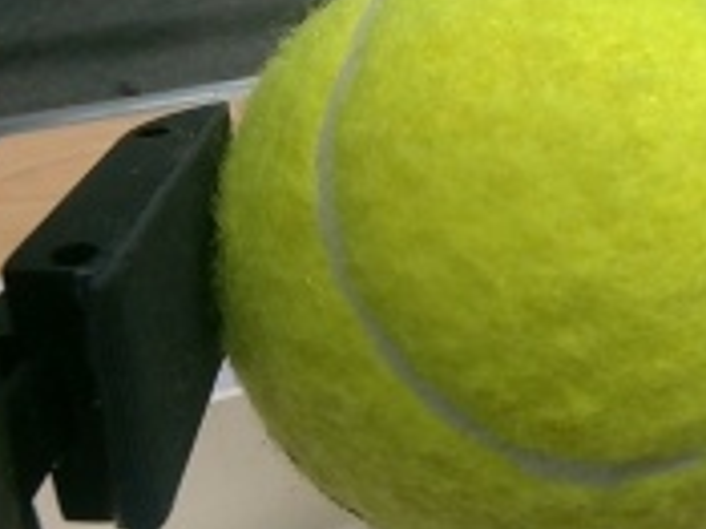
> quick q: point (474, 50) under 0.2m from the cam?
yes
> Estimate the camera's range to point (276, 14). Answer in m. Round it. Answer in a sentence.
The distance from the camera to point (276, 14) comes out to 1.50m.
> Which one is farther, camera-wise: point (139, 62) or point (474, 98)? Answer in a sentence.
Looking at point (139, 62) and point (474, 98), the one further back is point (139, 62).
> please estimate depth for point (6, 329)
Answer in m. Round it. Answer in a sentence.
The scene depth at point (6, 329) is 0.08m.
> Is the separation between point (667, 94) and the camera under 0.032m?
no
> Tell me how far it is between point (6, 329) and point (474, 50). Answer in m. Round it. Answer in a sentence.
Point (6, 329) and point (474, 50) are 0.05m apart.
